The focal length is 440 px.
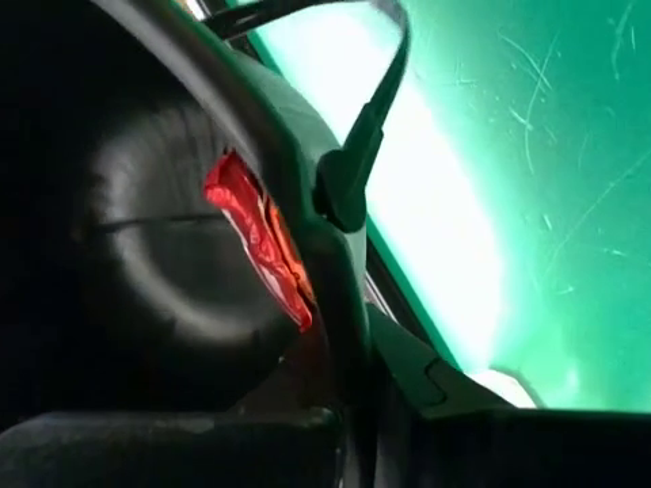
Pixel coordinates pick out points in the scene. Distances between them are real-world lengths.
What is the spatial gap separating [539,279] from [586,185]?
6.6 cm

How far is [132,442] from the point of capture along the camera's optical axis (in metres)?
0.035

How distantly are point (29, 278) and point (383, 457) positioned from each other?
6.27 inches

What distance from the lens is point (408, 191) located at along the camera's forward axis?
0.918ft

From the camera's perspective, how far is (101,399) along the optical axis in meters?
0.171

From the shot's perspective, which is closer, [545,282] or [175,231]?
[175,231]

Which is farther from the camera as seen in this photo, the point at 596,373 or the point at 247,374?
the point at 596,373

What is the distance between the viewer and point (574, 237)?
0.606 feet

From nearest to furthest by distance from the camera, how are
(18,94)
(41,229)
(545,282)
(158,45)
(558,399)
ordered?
(158,45)
(18,94)
(41,229)
(545,282)
(558,399)

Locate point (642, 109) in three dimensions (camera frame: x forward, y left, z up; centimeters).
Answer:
(13.5, -9.5, 4.0)

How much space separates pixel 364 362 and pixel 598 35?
0.415 ft

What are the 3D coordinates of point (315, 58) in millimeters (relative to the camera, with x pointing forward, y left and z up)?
(274, 7, 115)

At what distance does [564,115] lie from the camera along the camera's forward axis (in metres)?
0.159

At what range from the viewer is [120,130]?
0.160 m

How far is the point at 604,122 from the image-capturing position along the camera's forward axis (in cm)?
14.8

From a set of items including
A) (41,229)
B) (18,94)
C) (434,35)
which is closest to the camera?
(18,94)

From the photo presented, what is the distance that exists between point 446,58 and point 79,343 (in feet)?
0.645

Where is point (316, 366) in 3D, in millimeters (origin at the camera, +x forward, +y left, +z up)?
(71, 2, -20)

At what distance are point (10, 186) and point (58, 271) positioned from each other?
0.038 m

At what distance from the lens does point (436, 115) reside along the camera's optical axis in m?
0.218

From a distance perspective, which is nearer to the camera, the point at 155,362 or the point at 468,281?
the point at 155,362

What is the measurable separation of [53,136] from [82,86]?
0.023 m

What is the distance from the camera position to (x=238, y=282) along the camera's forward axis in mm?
183
